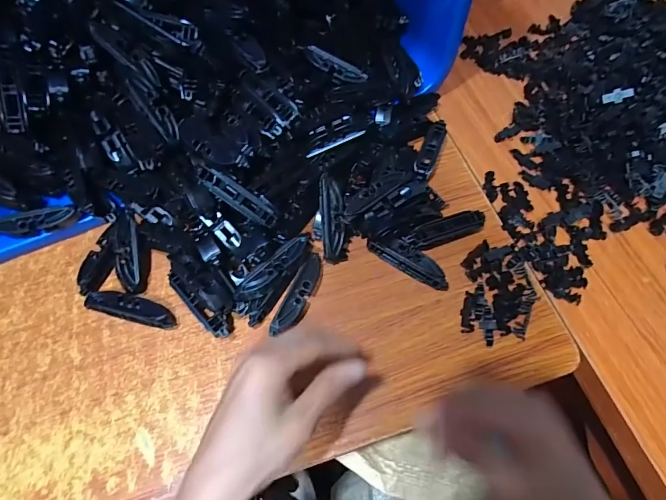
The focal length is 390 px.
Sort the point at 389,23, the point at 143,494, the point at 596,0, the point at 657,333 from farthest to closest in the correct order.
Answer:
the point at 596,0, the point at 389,23, the point at 657,333, the point at 143,494

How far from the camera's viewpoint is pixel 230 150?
326mm

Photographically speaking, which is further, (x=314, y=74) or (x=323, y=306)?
(x=314, y=74)

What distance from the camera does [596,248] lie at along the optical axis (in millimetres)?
374

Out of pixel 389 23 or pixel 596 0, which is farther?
pixel 596 0

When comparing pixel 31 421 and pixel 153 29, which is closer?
pixel 31 421

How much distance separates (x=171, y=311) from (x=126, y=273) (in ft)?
0.172

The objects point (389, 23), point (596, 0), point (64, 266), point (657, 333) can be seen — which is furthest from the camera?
point (596, 0)

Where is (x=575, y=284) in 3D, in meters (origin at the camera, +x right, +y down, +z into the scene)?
(0.221, 0.031, 0.354)

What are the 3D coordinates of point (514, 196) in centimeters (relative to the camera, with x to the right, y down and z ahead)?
(18.6, -5.5, 39.9)

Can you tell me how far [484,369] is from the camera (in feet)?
1.053

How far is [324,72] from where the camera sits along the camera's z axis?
1.331ft

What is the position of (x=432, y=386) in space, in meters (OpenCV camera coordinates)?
(0.082, 0.112, 0.319)

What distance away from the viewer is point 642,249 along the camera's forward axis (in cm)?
37.7

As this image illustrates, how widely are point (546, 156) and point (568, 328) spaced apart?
19.1cm

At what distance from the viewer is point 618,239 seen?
38.0 cm

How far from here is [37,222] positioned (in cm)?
35.7

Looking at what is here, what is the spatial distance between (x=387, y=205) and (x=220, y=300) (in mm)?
174

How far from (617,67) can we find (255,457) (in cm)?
55.1

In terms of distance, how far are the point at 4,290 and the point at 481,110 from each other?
20.89 inches

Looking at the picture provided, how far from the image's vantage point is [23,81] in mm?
346

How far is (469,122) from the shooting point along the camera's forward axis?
0.451m

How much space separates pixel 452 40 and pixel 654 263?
29.5 cm
